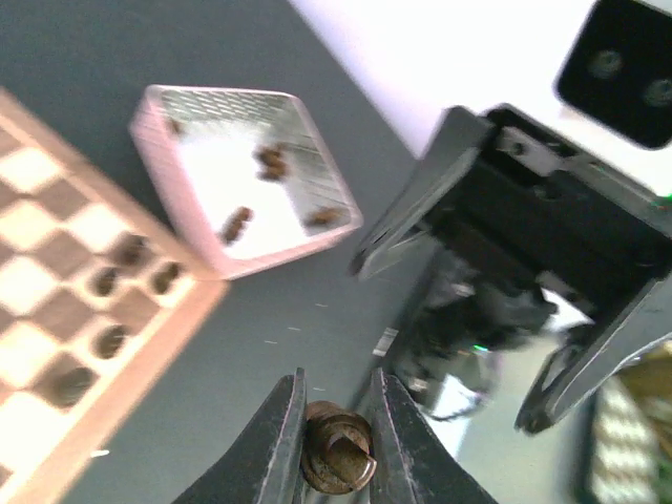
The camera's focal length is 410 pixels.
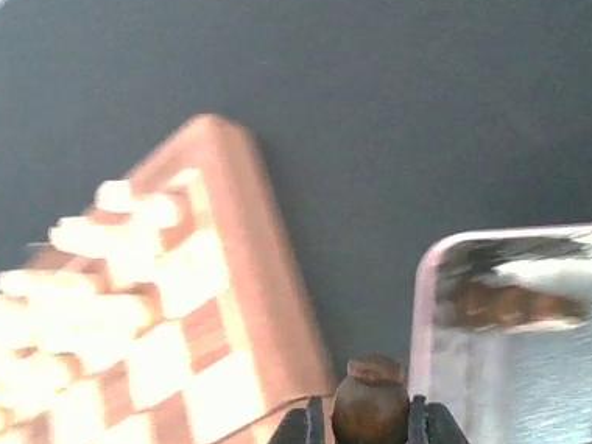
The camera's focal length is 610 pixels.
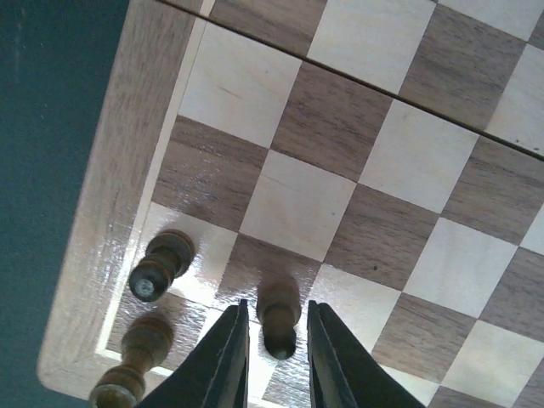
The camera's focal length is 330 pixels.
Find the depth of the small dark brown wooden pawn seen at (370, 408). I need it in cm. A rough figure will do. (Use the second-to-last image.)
9 cm
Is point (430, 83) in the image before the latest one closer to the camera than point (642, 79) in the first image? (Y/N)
N
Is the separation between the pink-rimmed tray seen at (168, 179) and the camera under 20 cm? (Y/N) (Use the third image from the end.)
N
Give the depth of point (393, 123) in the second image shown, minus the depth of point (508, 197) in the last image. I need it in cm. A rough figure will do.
15 cm
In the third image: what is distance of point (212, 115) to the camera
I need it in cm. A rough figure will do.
10 cm
